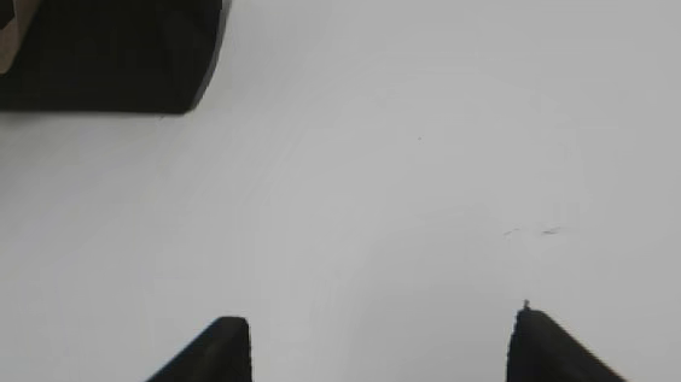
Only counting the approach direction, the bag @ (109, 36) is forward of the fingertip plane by 0.335 meters.
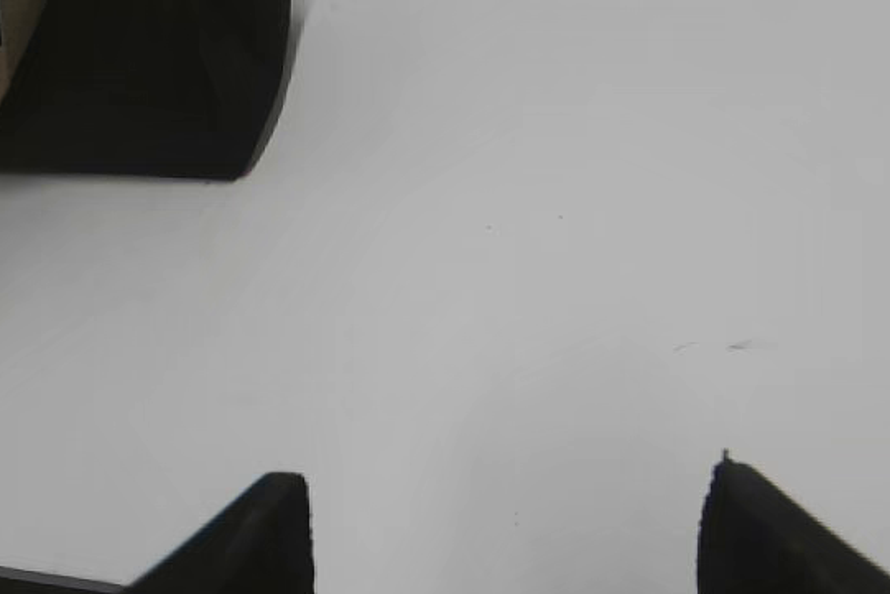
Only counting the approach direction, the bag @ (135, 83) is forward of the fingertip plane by 0.334 meters.
